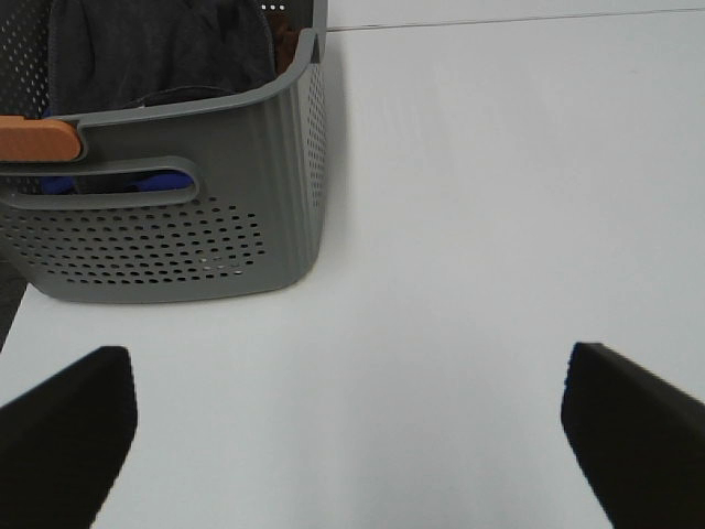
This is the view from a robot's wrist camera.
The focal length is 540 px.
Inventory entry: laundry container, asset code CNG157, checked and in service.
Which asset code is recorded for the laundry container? CNG157
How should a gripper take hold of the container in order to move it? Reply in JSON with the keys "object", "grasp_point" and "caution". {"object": "grey basket", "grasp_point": "the rim or the handle opening in the side", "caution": "keep it level so the fabric inside does not spill out"}
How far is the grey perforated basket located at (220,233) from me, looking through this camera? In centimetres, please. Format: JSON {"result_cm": 37.1}
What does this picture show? A grey plastic basket holding dark and blue fabric sits on a plain white surface, with two black gripper tips at the lower corners.
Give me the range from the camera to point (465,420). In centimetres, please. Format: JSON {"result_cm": 36.7}
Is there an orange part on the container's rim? Yes, there is an orange piece on its rim.
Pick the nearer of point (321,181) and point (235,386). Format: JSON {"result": "point (235,386)"}
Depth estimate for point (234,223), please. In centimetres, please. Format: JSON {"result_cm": 36.5}
